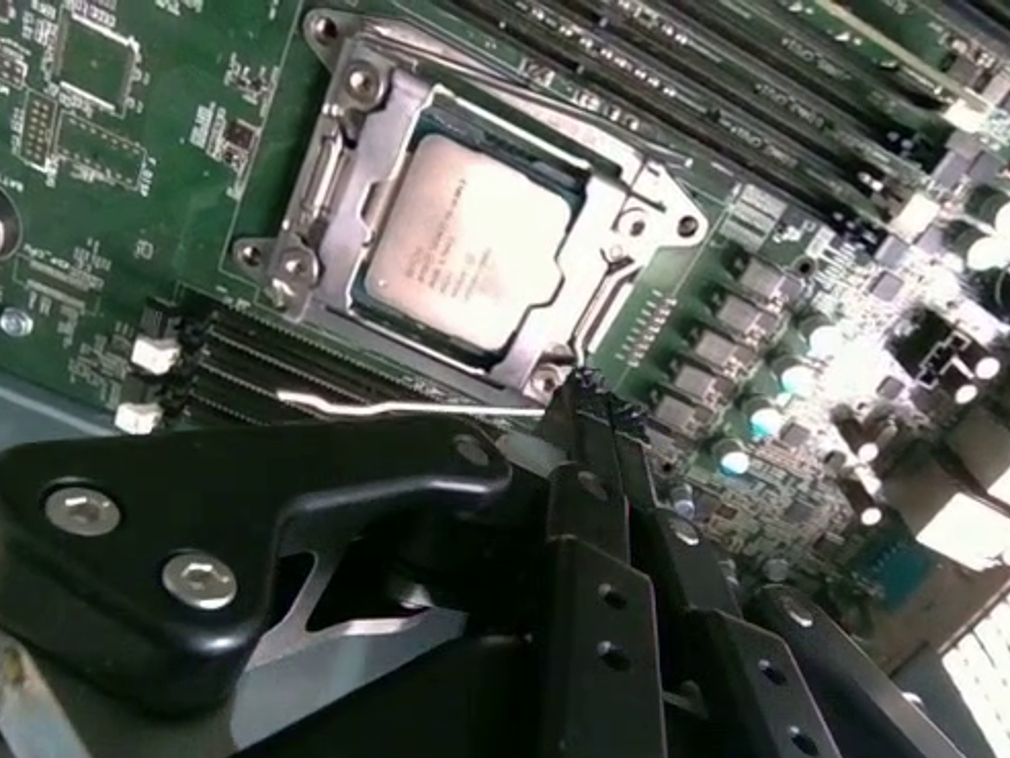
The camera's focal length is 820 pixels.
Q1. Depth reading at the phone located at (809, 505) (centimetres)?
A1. no phone visible

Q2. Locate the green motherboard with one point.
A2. (117, 185)

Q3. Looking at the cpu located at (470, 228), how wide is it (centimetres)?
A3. 4.3 centimetres

